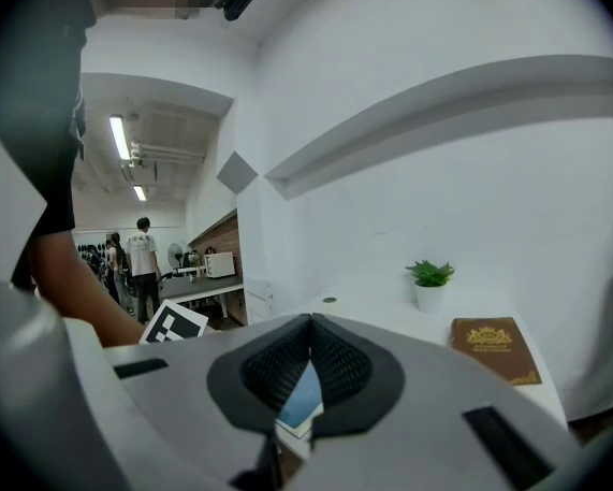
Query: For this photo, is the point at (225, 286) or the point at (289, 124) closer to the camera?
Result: The point at (289, 124)
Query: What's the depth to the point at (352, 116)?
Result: Approximately 0.486 metres
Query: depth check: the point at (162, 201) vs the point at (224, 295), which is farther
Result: The point at (162, 201)
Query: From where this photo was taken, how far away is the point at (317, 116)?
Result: Approximately 0.597 metres
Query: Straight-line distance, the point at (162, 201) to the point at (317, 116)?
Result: Approximately 5.896 metres
